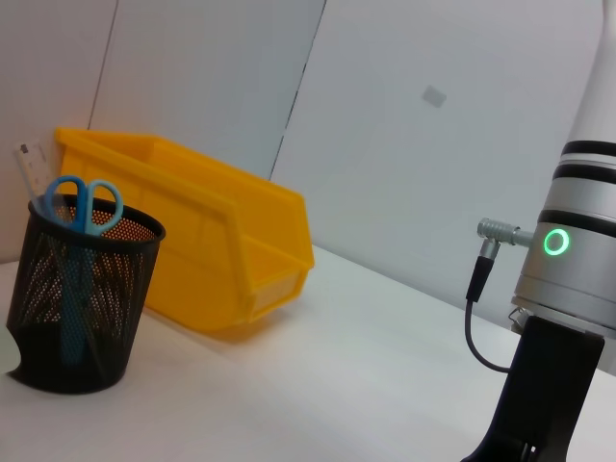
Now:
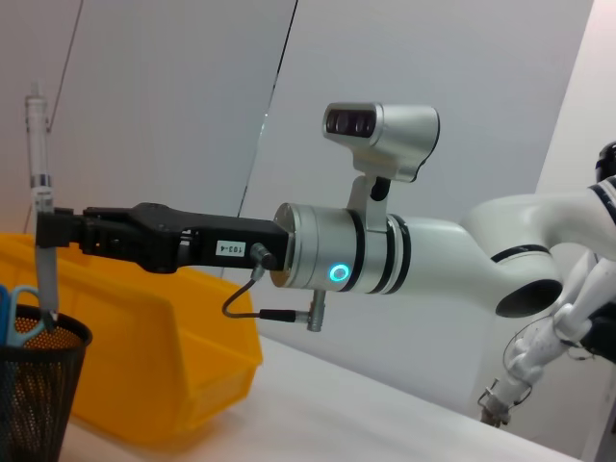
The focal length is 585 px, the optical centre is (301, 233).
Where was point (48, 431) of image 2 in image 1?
[126, 315]
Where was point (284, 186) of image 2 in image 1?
[339, 92]
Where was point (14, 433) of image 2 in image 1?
[97, 315]
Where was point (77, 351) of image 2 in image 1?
[151, 245]
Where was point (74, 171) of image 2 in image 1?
[137, 69]
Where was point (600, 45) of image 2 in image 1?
out of view
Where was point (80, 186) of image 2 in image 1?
[142, 84]
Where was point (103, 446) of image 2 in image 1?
[169, 332]
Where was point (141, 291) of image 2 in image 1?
[206, 191]
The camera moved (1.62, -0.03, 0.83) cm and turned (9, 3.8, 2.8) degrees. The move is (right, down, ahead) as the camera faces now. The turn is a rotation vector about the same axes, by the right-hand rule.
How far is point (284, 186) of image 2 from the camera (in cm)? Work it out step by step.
Same point in image 1: (339, 92)
Lens distortion: small
With the camera's turn undone = (339, 92) rotated by (-9, -3.8, -2.8) degrees = (295, 186)
Shift in x = 295 - 284 = 11 px
Pixels from centre = 295 - 301 = -6 px
Depth = (focal length × move right - pixels from centre × move ahead) / shift = (585 × 1.62 - (-6) × 0.83) / 11 = (947.7 - (-4.98)) / 11 = 952.68 / 11 = 86.6 cm
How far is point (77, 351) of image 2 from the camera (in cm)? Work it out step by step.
Same point in image 1: (151, 245)
Lens distortion: small
With the camera's turn undone = (151, 245) rotated by (-9, -3.8, -2.8) degrees = (109, 348)
Shift in x = 109 - 77 = 32 px
Pixels from centre = 109 - 301 = -192 px
Depth = (focal length × move right - pixels from centre × move ahead) / shift = (585 × 1.62 - (-192) × 0.83) / 32 = (947.7 - (-159.36)) / 32 = 1107.06 / 32 = 34.6 cm
